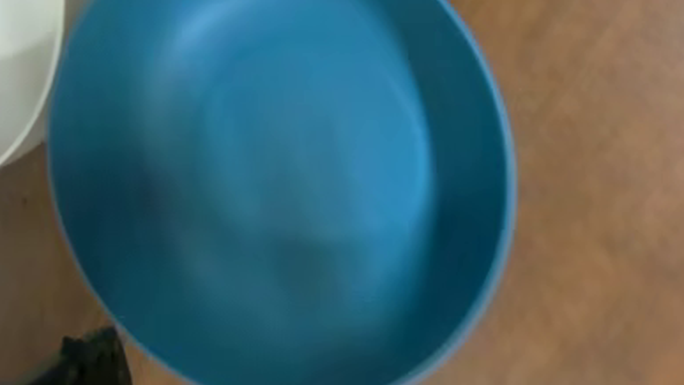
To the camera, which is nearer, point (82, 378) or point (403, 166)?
point (82, 378)

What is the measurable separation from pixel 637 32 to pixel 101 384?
21.5 centimetres

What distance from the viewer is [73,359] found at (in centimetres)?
8.7

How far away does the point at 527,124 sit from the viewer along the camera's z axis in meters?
0.236

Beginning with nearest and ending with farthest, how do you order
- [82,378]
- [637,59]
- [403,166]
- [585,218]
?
[82,378], [637,59], [585,218], [403,166]

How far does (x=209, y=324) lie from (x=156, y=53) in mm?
129

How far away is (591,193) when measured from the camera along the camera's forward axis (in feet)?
0.768

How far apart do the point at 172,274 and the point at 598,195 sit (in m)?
0.201

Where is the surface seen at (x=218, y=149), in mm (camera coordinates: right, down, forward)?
(-60, -22, 288)

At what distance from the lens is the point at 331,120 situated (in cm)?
26.6

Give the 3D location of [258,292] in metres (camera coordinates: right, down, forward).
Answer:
(-0.040, 0.049, 0.294)

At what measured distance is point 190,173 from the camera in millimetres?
291

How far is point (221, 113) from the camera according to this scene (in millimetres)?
284

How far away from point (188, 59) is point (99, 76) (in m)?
0.039

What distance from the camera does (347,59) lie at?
0.840ft

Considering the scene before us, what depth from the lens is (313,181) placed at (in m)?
0.276

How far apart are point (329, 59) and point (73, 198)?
12.8 centimetres

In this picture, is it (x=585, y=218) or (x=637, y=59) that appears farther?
(x=585, y=218)

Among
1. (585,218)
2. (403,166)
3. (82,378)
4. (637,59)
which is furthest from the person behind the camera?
(403,166)

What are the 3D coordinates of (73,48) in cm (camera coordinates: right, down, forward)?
(-10.9, -5.9, 24.1)

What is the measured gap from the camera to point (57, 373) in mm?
83

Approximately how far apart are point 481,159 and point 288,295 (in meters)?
0.121
